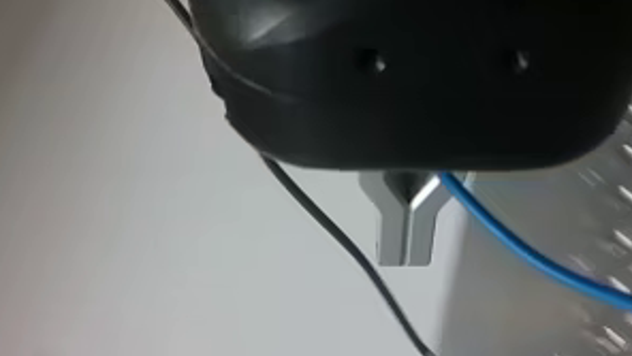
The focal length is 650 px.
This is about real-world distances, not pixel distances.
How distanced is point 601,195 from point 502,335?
0.231ft

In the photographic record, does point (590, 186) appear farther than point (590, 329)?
Yes

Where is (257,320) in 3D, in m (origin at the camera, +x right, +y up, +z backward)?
(-0.028, -0.067, -0.304)

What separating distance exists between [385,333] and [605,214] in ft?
0.336

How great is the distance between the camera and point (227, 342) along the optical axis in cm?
30.5

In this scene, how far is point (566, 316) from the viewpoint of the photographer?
23.5cm

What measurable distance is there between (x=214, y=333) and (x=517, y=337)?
145 millimetres

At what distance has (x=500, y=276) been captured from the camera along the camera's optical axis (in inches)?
9.96

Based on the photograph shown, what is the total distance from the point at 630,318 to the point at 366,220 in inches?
4.66

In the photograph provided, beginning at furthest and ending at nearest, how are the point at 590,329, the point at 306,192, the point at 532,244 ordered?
the point at 306,192 > the point at 532,244 > the point at 590,329

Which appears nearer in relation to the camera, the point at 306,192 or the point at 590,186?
the point at 590,186

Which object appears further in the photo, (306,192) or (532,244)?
(306,192)

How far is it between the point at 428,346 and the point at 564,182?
8.8 cm

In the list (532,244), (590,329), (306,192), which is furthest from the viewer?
(306,192)

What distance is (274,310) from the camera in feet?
0.994

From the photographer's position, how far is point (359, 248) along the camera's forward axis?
0.293 m

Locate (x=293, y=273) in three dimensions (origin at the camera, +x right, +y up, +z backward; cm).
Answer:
(-1.1, -4.6, -30.9)

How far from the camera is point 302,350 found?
286 millimetres

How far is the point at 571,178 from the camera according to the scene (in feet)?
0.866

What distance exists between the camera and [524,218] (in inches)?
10.32

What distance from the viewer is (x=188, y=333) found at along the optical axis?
0.317 meters

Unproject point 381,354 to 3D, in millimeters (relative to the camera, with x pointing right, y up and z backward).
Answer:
(28, -75, -270)

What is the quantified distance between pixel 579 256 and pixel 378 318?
0.287 feet
